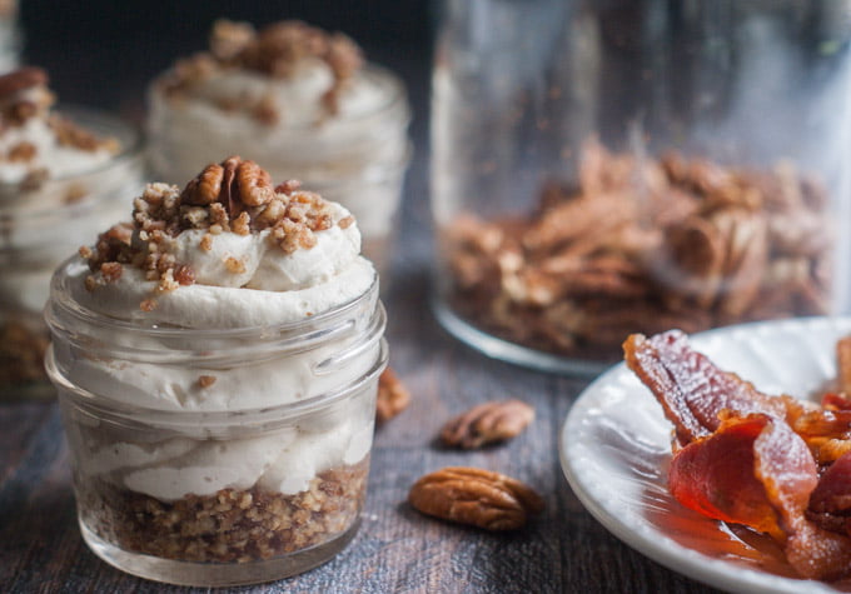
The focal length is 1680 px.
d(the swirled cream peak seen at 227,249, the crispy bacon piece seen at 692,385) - 10 cm
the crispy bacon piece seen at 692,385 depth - 36 cm
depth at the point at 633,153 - 44 cm
